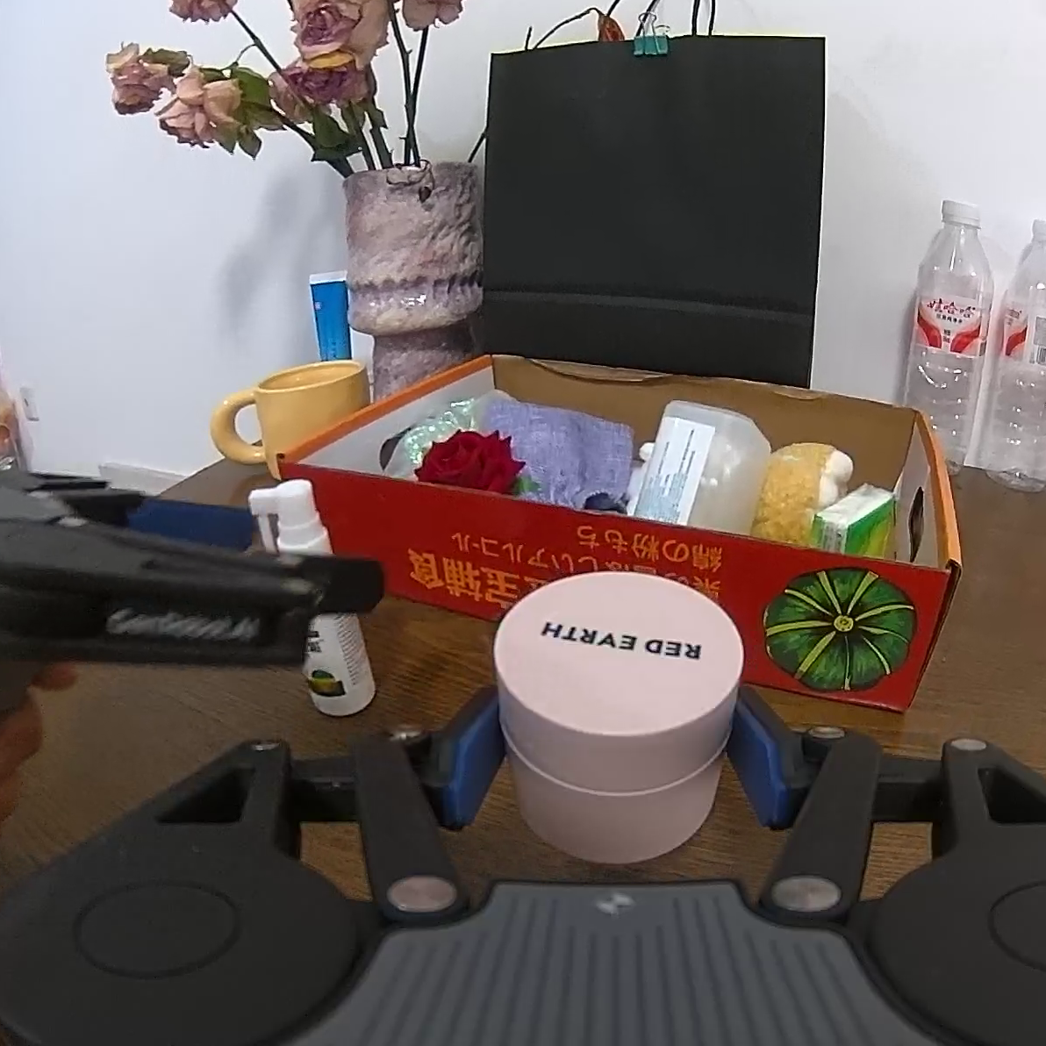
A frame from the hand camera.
Question: gripper aperture needed for the pink jar? (in mm) Format: JSON
Answer: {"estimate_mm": 44}

Question: The pink jar: how long? (in mm) Format: JSON
Answer: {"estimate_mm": 65}

Question: Which is closer to the camera if you compare the pink jar and the cardboard box at (463, 550)? Format: JSON
Answer: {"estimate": "pink jar"}

